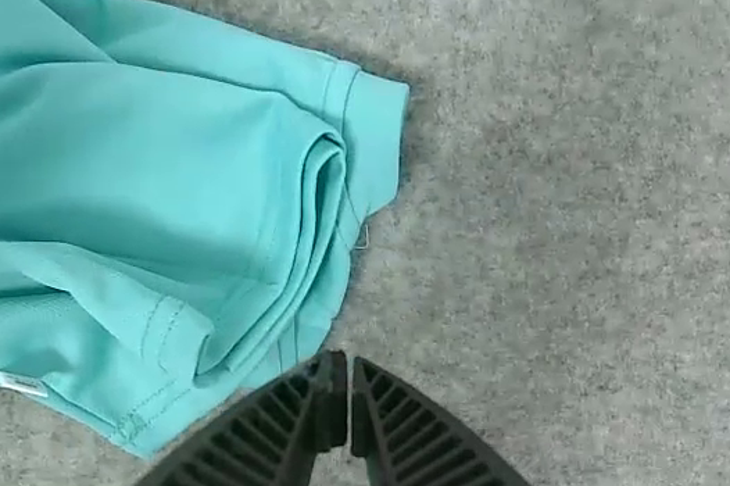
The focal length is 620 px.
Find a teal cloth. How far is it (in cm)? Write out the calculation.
Location: (160, 177)
Edges: (62, 411), (182, 10)
Span in pixels = √((182 - 62)² + (411 - 10)²) = 419 px
Real span ≈ 15.1 cm
Depth = focal length · real span / span in pixels = 620 · 15.1 / 419 = 22.3 cm
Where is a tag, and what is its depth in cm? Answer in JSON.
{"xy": [24, 385], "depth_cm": 20.6}
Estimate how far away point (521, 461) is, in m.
0.266
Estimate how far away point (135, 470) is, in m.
0.244
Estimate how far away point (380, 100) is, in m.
0.235
